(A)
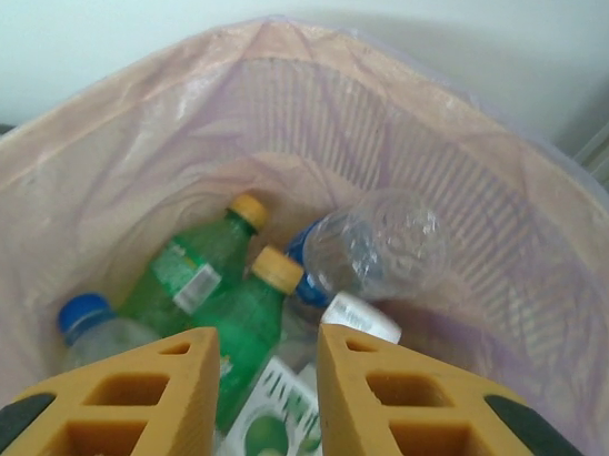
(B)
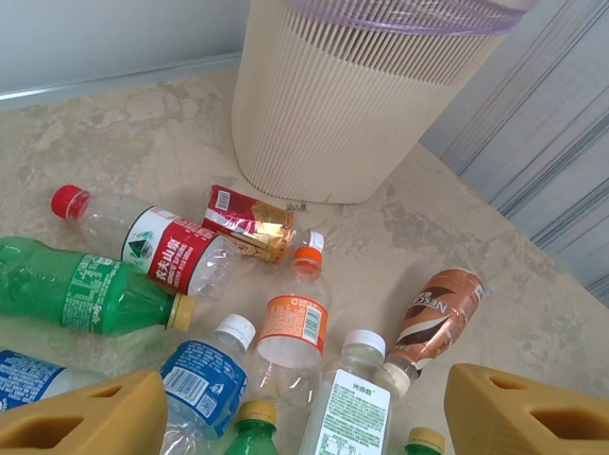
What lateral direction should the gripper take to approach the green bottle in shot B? left
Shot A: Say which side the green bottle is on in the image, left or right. left
